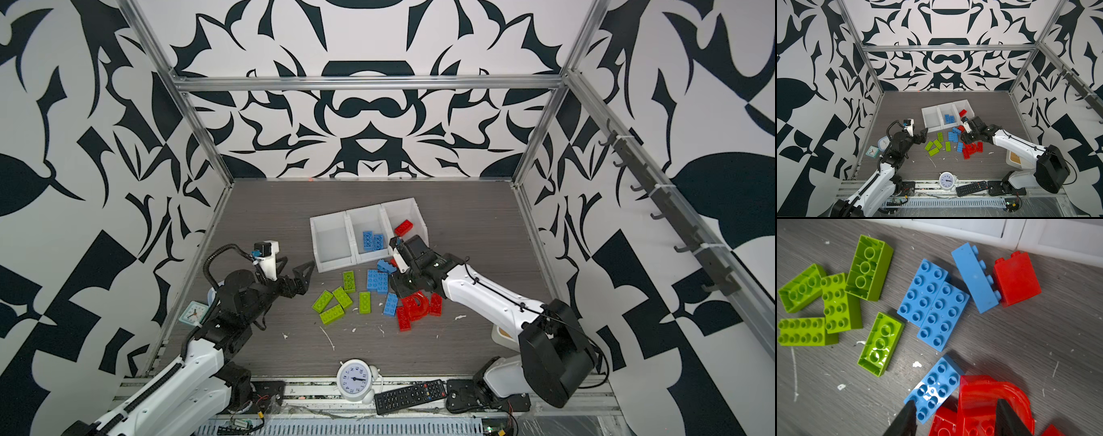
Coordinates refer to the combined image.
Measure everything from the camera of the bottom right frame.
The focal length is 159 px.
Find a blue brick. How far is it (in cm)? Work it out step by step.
Pixel: (934, 389)
Endpoints: (922, 379), (946, 399)
Apparent span = sqrt((946 - 922)^2 + (399 - 379)^2) = 31 px
Real span: about 3.1 cm
Depth = focal length * real span / apparent span = 159 * 3.1 / 31 = 15.9 cm
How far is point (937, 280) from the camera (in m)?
0.169
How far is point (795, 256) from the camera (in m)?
0.219
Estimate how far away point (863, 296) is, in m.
0.178
